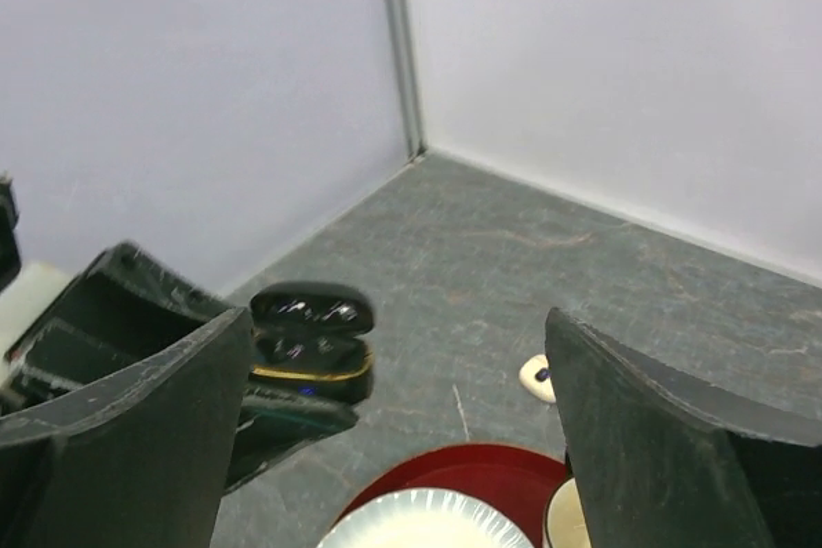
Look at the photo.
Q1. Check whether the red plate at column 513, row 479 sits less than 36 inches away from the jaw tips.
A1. Yes

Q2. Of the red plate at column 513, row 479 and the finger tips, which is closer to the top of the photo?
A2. The finger tips

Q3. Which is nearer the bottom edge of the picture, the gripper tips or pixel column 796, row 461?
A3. Pixel column 796, row 461

